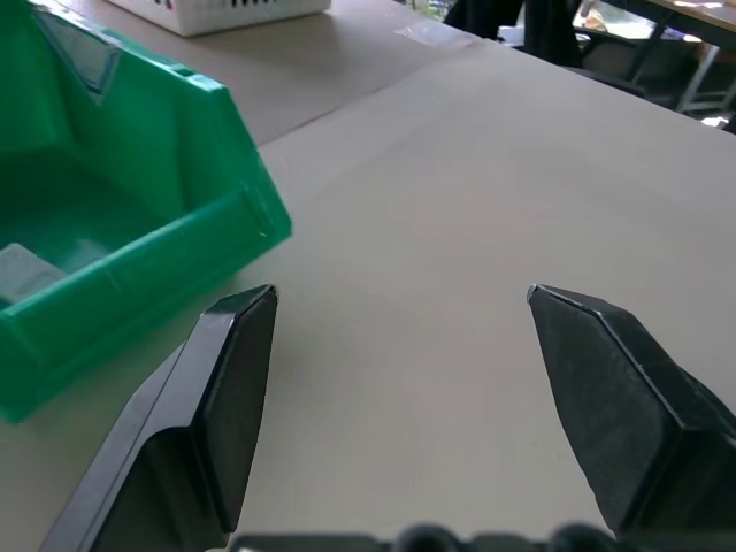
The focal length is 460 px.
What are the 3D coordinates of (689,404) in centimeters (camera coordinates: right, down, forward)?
(4.4, 1.7, 6.2)

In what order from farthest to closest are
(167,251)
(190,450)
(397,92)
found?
(397,92), (167,251), (190,450)

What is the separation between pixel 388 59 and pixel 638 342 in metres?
0.47

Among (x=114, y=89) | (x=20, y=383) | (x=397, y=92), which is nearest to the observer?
(x=20, y=383)

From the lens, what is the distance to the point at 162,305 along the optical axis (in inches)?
6.53

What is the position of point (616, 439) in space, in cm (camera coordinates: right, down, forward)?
(3.9, 2.6, 7.1)

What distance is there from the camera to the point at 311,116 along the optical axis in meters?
0.35

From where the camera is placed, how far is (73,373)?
0.467 ft

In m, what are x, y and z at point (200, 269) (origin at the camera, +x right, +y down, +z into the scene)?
(-0.065, -0.003, 0.176)

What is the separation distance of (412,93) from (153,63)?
0.28m

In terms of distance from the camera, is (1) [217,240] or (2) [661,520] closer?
(2) [661,520]

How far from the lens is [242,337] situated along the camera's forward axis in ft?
0.25

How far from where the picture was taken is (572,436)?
85mm

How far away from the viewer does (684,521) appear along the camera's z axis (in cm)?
6.1

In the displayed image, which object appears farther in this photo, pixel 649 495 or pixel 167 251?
pixel 167 251

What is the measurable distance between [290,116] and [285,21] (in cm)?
21.7

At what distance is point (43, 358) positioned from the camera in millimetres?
135

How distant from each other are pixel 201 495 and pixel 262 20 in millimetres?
497

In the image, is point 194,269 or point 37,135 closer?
point 194,269

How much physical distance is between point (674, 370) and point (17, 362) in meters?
0.16

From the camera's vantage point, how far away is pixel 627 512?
0.07 metres

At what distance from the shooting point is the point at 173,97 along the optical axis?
0.614 ft

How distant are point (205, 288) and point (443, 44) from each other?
1.605ft
